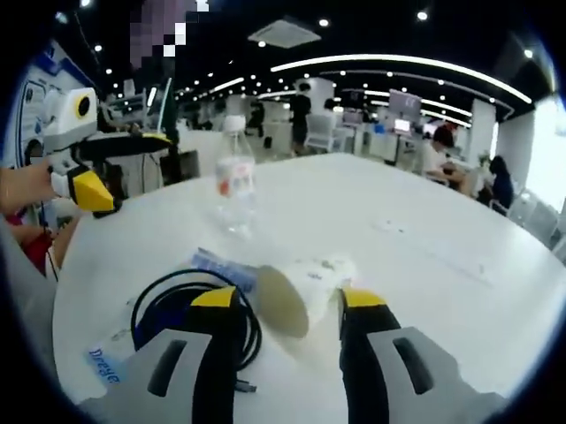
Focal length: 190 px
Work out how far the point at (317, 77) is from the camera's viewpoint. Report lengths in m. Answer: 3.97 m.
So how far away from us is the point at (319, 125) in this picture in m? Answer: 2.56 m.
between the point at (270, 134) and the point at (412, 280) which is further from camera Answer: The point at (270, 134).
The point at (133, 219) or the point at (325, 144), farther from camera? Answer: The point at (325, 144).
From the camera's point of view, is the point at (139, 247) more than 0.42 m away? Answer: No.
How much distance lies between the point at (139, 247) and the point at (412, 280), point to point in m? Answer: 0.40 m.
